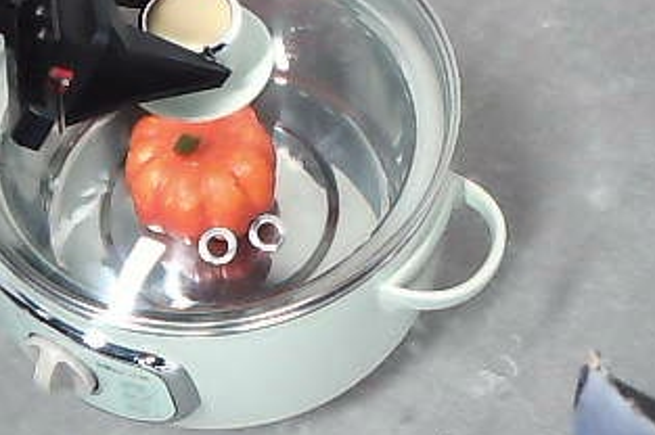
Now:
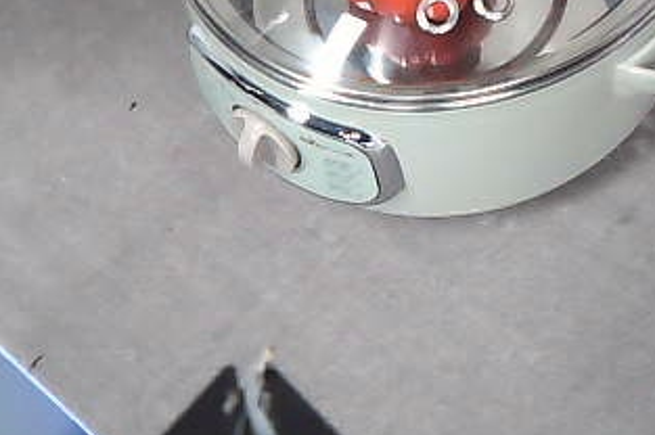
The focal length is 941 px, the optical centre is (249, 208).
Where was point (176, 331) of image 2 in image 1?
out of view
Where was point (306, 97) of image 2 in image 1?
[101, 325]
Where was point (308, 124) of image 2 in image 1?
[104, 351]
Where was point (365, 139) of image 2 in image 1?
[159, 362]
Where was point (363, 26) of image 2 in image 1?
[156, 247]
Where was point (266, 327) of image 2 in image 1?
out of view
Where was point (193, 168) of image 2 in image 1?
out of view
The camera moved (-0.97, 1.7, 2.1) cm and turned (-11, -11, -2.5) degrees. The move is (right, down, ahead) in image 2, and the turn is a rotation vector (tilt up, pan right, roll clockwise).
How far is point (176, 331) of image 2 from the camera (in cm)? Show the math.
Same point in image 1: out of view, so can't triangulate
Estimated depth ≈ 50.2 cm
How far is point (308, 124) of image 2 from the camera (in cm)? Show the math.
Same point in image 1: (104, 351)
Lens distortion: small
With the camera's turn undone = (104, 351) rotated by (11, 11, 2.5) degrees = (285, 166)
Parallax in y = 166 - 124 = 42 px
Pixels from centre = 166 - 208 = -42 px
Depth = (focal length × move down - pixels from centre × move ahead) / parallax = (941 × 1.7 - (-42) × 2.1) / 42 = (1599.7 - (-88.2)) / 42 = 1687.9 / 42 = 40.2 cm
